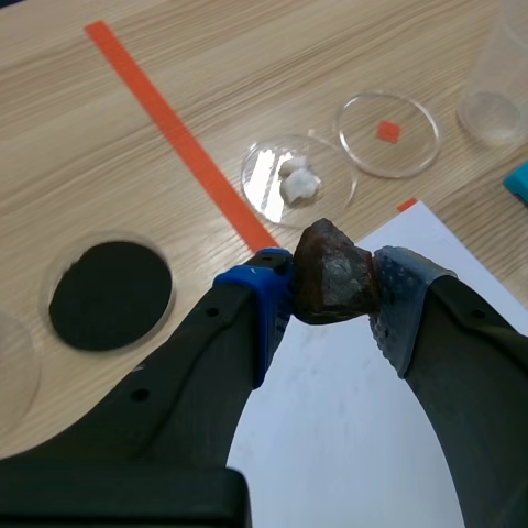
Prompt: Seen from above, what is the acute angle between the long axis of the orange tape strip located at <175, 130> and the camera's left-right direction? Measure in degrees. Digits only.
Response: 55

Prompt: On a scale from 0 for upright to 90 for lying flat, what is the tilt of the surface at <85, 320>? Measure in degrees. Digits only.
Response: 88

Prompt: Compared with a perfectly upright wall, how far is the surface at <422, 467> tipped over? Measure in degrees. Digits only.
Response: 90

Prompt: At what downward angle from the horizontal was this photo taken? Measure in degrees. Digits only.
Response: 65

